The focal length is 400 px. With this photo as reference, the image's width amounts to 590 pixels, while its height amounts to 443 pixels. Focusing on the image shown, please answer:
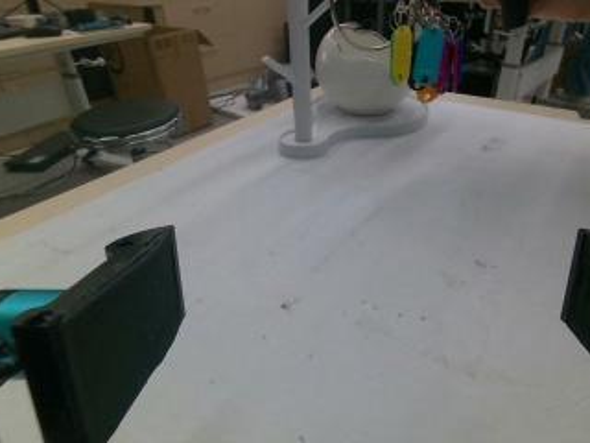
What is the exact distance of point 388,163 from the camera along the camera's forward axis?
1.435 feet

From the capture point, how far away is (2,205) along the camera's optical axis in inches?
68.51

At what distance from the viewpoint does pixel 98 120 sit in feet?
3.964

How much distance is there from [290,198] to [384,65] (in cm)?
21.5

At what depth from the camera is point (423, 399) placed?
0.658 ft

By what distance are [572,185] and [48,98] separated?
6.574 feet

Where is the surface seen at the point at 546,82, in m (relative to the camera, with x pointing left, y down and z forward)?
(-1.462, -0.810, 2.186)

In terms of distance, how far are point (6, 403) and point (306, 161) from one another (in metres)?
0.324

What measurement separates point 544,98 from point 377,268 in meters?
2.534

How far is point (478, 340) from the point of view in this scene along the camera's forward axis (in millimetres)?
229

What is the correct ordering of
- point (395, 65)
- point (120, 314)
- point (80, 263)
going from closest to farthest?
point (120, 314)
point (80, 263)
point (395, 65)

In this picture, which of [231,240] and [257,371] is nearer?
[257,371]

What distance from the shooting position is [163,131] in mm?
1195

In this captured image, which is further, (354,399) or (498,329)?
(498,329)

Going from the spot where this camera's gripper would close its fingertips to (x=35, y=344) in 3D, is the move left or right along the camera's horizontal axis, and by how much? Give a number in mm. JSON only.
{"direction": "left", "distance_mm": 53}

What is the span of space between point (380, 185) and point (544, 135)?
0.259 meters

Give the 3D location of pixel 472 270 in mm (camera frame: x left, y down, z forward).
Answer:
(-130, 36, 281)

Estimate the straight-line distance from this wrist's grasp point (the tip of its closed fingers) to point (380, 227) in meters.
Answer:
0.228

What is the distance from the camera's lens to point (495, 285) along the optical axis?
0.266 m

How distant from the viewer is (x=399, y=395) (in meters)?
0.204

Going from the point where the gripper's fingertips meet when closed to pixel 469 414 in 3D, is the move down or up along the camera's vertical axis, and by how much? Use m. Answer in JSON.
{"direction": "down", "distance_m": 0.089}

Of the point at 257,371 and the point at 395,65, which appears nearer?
the point at 257,371

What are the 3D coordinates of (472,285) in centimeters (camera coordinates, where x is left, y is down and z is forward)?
(-12.4, 4.4, 26.8)

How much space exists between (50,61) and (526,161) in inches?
76.33

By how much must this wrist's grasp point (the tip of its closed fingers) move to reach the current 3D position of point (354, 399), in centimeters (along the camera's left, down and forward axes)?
(-1.1, 8.5, 9.2)

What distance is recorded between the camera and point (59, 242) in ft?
1.134

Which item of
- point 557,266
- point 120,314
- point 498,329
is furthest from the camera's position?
point 557,266
